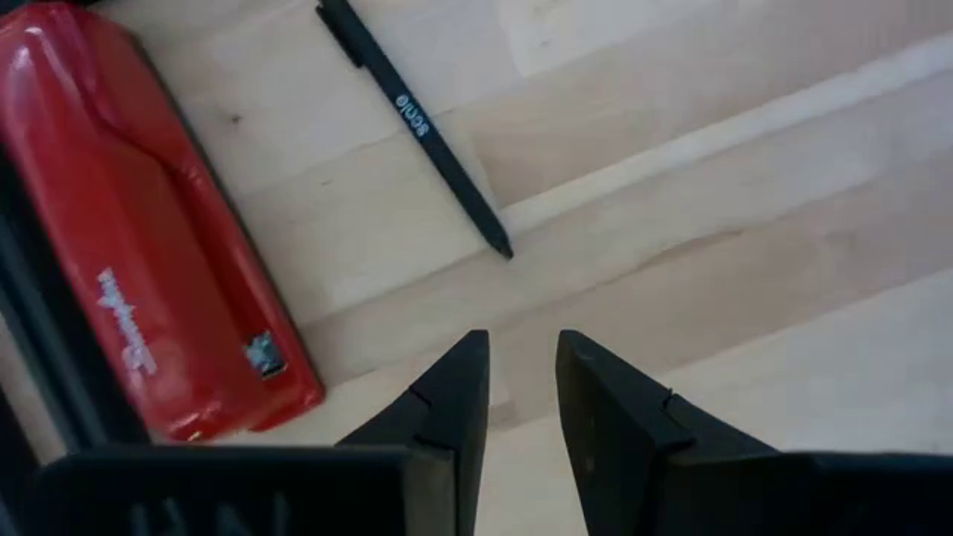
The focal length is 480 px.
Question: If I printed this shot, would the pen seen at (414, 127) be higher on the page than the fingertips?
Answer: Yes.

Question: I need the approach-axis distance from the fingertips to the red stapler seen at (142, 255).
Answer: 2.2 inches.

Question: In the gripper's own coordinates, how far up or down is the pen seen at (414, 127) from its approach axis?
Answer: Up: 1.7 inches.

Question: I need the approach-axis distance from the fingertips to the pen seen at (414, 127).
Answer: 4.5 inches.

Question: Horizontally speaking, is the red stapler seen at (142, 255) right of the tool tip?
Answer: No.

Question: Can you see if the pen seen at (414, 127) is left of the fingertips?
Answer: Yes.

